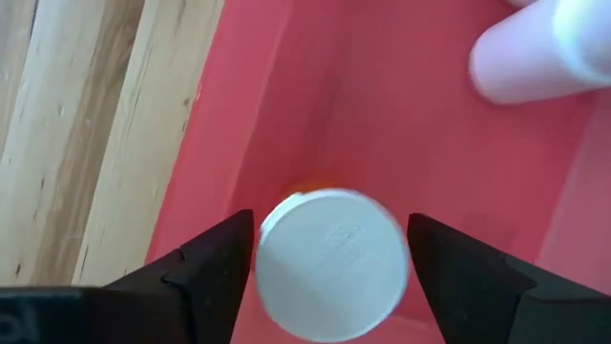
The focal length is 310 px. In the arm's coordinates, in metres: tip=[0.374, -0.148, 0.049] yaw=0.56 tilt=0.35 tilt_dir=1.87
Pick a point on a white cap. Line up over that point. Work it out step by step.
White cap: pixel (333, 263)
Going straight down, the gripper lands at: (336, 228)
Offset right in the image ≈ -0.004 m
Offset up in the image ≈ -0.007 m
Image right, in the arm's axes = (cos(yaw), sin(yaw)) = (cos(0.56), sin(0.56)) = (0.847, 0.531)
Image up, in the arm's axes = (-sin(yaw), cos(yaw)) = (-0.531, 0.847)
Move = offset right · image right + offset up · image up = -0.004 · (0.847, 0.531) + (-0.007) · (-0.531, 0.847) = (0.000, -0.008) m
Target = tip + move = (0.374, -0.148) + (0.000, -0.008) = (0.374, -0.156) m
Length of the move = √(0.000² + (-0.008)²) = 0.008 m
Lined up already (within 0.02 m)? 0.008 < 0.02, so yes
